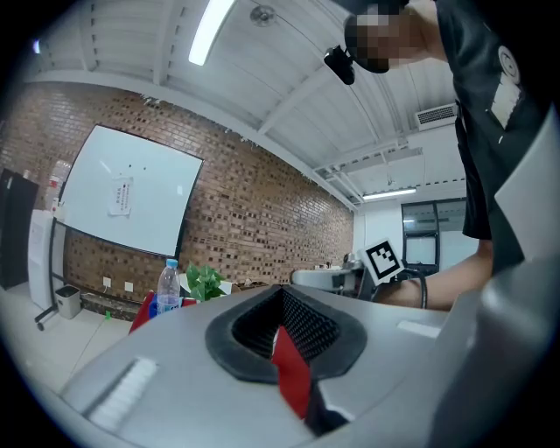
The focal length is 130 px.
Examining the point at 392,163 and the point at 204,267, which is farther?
the point at 392,163

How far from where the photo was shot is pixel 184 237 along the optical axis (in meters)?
1.182

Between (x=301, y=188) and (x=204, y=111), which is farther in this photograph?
(x=301, y=188)

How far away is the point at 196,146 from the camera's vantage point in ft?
4.193

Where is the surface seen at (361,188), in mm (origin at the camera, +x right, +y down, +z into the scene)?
(2245, -938, 3230)

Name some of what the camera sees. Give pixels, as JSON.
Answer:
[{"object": "red table", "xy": [290, 372]}]

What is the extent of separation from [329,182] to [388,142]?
5.491 feet

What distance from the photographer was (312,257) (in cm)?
240.9

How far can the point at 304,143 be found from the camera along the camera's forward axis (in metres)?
2.188

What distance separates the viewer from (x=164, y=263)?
3.437 ft

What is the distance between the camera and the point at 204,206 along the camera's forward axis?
133.2 centimetres

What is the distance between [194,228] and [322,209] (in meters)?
2.336

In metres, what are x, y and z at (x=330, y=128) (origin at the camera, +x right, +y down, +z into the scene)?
(0.799, -1.502, 1.760)

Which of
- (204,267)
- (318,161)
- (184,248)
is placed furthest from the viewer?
(318,161)

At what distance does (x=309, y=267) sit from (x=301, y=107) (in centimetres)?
260.8

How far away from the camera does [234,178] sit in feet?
5.182

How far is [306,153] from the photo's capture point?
7.957 feet

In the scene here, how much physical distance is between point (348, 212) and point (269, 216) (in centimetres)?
276.2
